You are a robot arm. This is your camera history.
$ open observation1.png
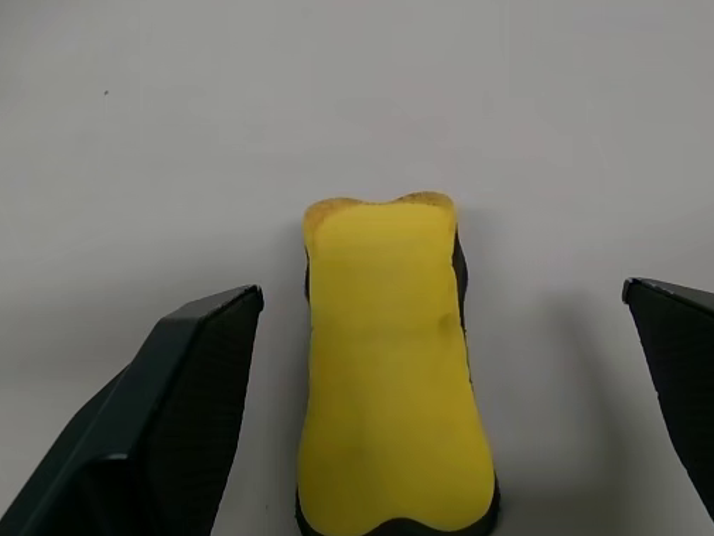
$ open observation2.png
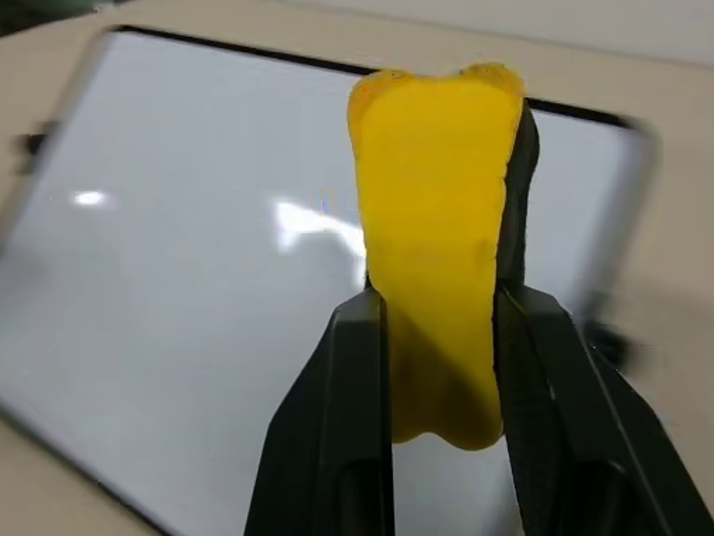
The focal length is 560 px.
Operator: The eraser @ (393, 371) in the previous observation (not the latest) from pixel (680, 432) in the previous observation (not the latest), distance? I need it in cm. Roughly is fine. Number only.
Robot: 5
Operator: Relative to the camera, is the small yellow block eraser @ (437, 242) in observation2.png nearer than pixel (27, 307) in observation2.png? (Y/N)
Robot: Y
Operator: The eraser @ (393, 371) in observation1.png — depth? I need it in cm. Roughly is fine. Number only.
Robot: 10
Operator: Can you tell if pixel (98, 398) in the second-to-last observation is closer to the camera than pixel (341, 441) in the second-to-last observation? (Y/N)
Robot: Y
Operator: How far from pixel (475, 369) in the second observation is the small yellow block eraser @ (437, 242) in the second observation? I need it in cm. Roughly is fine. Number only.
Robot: 2
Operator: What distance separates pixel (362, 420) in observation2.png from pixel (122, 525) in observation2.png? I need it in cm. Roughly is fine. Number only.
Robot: 20
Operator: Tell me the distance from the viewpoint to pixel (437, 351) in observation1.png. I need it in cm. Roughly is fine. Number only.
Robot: 11
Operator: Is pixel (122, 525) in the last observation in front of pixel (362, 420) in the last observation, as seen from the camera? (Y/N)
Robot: N
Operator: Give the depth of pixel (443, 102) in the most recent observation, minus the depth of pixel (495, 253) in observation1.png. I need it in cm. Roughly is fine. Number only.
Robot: -5
